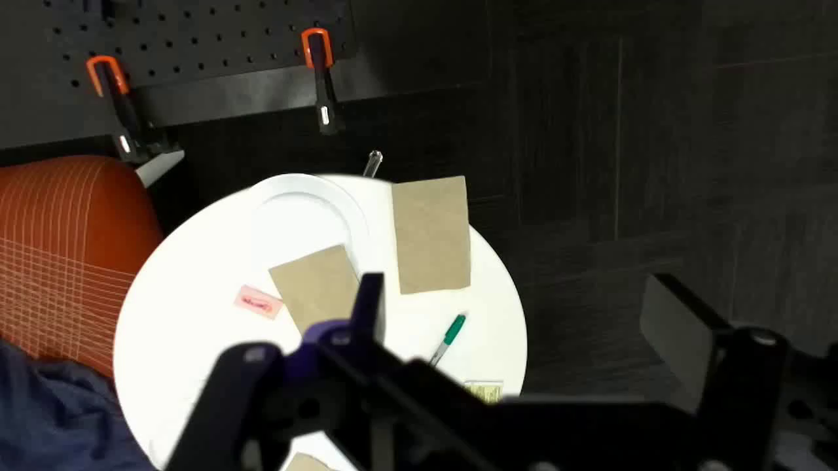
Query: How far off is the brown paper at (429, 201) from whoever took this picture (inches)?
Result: About 26.0 inches.
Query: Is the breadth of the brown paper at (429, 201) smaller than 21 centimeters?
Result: Yep.
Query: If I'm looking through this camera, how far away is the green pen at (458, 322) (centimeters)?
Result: About 72.5 centimeters.
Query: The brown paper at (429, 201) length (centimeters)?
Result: About 16.1 centimeters.
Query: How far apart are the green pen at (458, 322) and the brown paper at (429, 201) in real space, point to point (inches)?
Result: About 7.7 inches.
